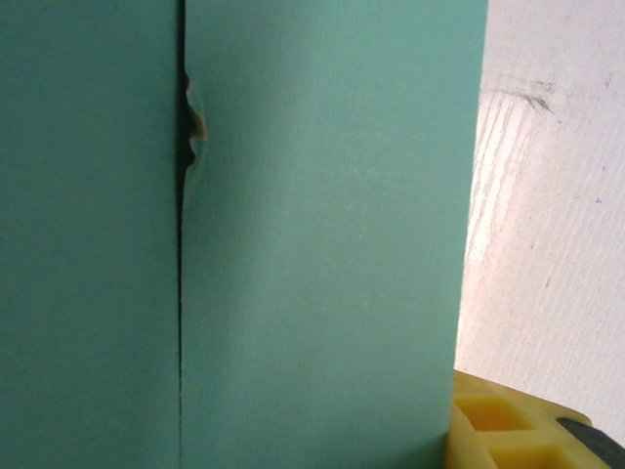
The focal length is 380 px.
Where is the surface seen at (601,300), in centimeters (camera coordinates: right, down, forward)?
(13.2, 3.0, 17.1)

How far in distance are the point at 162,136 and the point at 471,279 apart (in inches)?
5.84

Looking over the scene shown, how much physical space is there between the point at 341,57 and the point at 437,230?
0.095 ft

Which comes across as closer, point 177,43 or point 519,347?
point 177,43

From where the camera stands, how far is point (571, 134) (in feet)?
0.526

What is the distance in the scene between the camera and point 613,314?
0.172 m

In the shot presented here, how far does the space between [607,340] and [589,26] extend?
136 mm

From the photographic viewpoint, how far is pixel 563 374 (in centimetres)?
17.4

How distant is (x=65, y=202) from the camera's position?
0.165 ft

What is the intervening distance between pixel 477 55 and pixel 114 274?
0.061 metres

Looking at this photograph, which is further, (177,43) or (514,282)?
(514,282)

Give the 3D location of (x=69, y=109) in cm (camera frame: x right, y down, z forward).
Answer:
(-3.1, -1.6, 4.9)

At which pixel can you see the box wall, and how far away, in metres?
(322, 235), 0.056 metres

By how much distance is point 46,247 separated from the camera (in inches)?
1.99

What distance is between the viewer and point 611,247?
0.168m

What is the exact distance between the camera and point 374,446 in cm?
5.9

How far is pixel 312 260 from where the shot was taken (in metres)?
0.057
